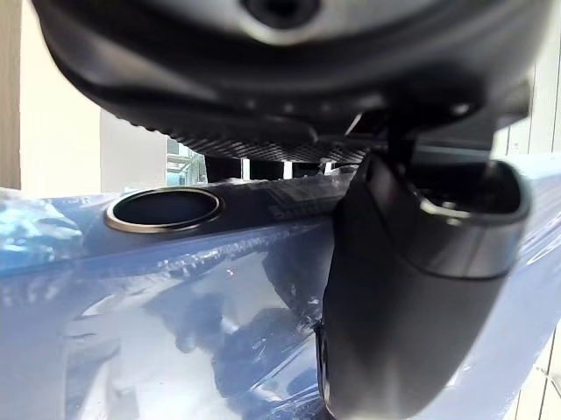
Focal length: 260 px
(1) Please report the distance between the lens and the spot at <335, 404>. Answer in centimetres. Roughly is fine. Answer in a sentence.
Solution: In this image, the depth of the spot at <335, 404> is roughly 7 centimetres.
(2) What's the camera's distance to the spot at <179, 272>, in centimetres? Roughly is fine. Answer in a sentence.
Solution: The spot at <179, 272> is at a depth of 7 centimetres.
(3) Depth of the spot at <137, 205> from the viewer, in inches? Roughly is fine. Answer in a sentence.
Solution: The spot at <137, 205> sits 3 inches from the camera.
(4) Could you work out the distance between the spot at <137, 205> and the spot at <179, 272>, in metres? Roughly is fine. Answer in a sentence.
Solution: A straight line from the spot at <137, 205> to the spot at <179, 272> would be 0.02 metres long.
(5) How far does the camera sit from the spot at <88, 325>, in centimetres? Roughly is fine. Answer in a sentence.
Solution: The spot at <88, 325> lies at roughly 6 centimetres from the camera.
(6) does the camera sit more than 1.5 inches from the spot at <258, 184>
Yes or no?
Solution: yes
